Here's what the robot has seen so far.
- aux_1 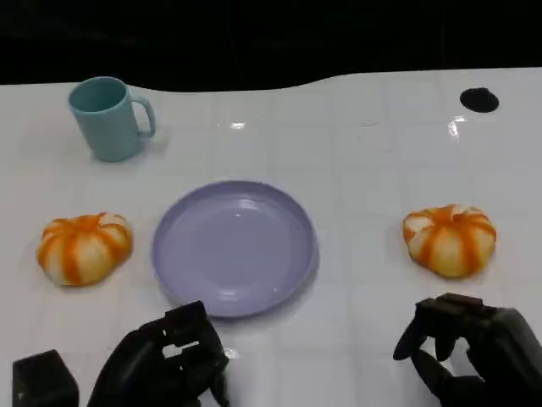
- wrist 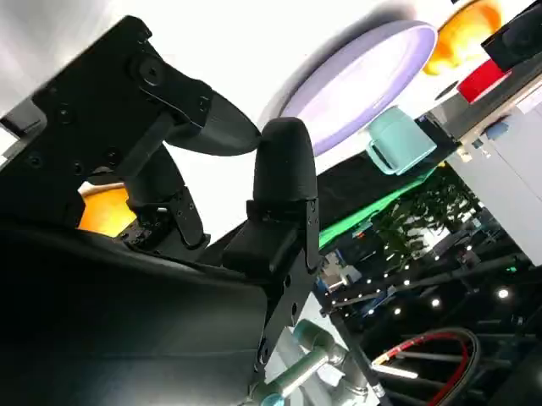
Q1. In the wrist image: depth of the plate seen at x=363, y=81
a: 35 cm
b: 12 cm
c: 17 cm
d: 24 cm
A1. a

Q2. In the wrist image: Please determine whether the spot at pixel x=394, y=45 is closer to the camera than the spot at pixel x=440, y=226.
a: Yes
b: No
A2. a

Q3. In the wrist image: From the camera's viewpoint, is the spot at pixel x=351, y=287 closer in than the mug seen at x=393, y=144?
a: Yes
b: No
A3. b

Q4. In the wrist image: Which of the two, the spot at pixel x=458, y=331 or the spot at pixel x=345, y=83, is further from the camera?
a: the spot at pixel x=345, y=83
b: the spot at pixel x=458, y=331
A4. b

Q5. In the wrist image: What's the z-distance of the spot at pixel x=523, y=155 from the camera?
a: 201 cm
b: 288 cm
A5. a

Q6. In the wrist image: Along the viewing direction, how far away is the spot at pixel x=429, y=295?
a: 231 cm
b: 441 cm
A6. b

